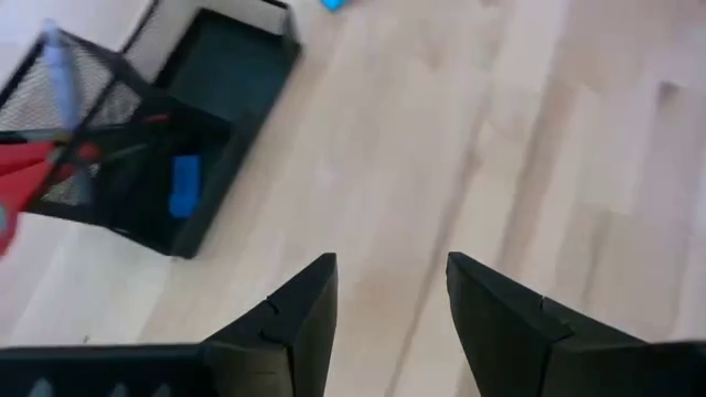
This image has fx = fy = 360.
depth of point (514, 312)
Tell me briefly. Around 6.7 centimeters.
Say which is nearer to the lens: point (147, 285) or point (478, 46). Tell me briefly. Should be point (147, 285).
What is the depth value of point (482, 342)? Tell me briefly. Somewhere near 8.1 centimeters.
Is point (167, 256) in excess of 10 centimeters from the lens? Yes.
